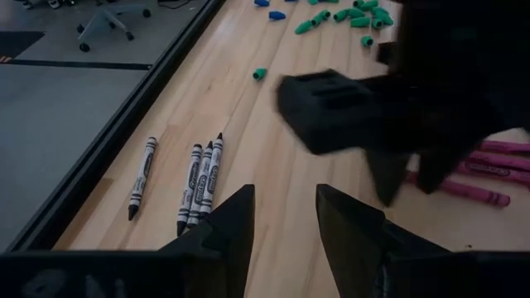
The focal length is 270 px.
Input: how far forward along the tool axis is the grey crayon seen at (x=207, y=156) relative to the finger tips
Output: 5.6 inches
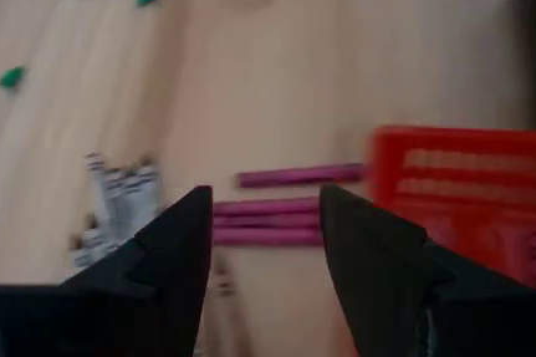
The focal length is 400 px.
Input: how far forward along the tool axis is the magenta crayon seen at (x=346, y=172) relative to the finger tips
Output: 4.4 inches
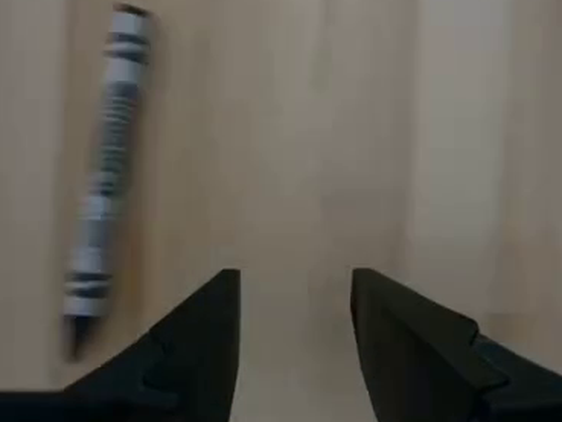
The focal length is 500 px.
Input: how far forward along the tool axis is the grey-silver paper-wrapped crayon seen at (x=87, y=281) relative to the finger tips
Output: 0.6 inches
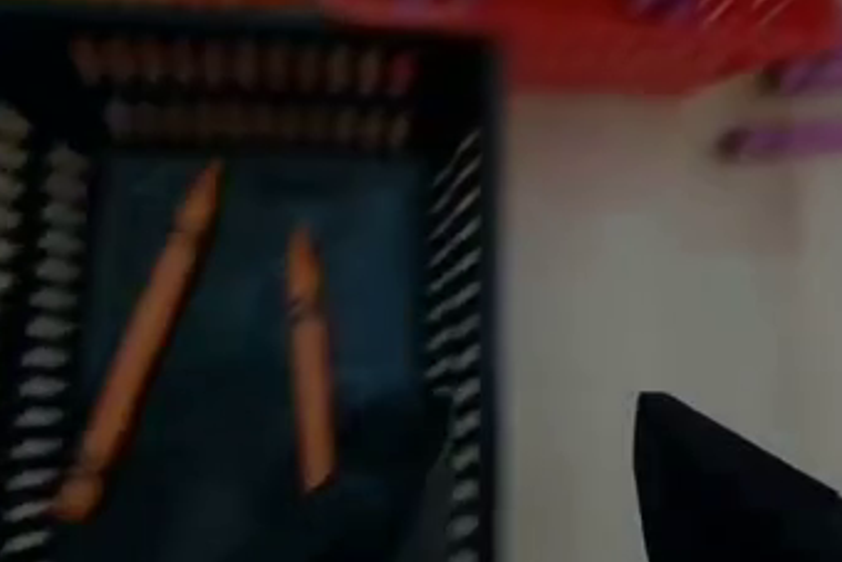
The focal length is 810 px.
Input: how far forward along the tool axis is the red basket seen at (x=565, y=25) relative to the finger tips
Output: 3.2 inches
